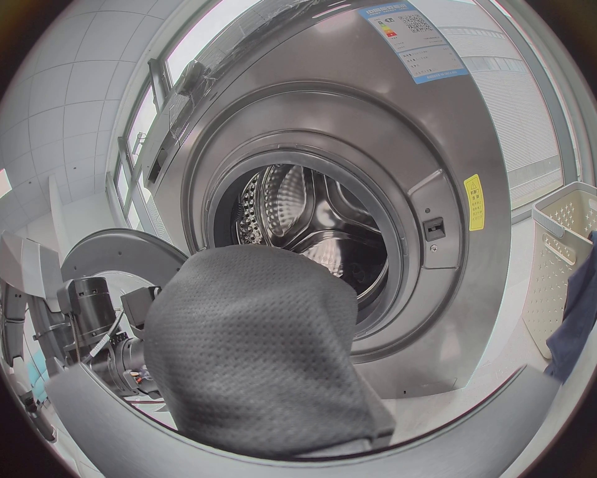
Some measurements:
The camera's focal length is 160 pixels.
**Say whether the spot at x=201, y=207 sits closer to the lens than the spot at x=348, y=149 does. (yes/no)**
no

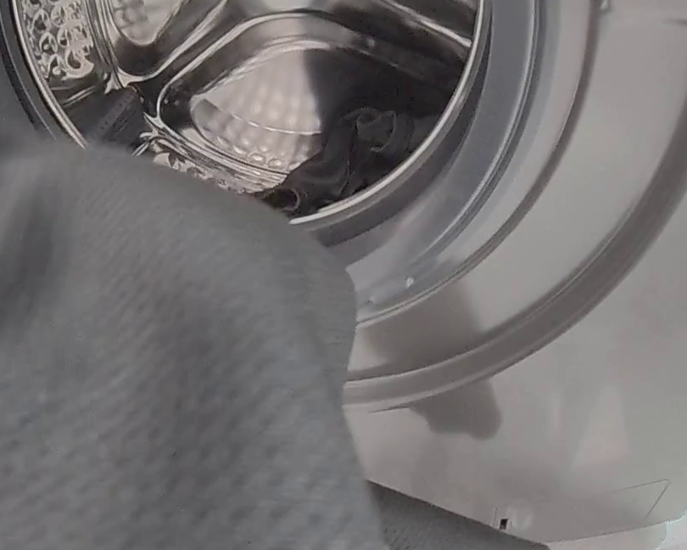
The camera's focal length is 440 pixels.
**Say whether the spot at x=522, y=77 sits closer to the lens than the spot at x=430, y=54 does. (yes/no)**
yes

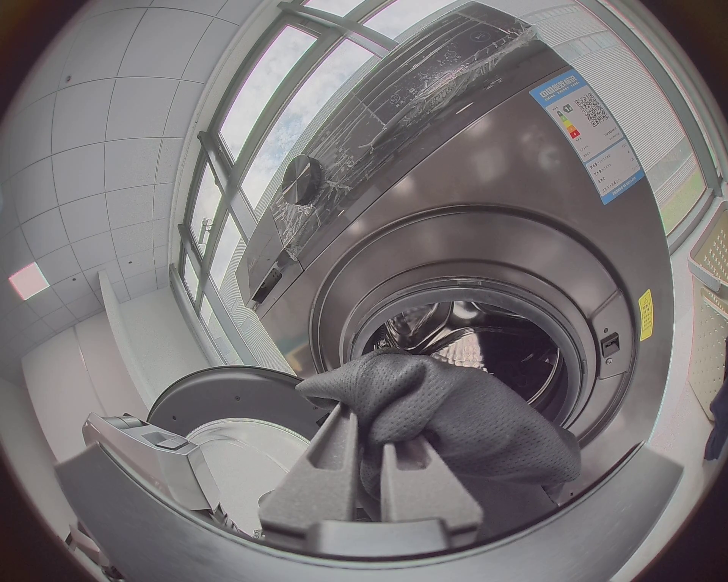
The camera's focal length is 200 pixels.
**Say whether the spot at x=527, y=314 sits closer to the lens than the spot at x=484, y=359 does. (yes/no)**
yes

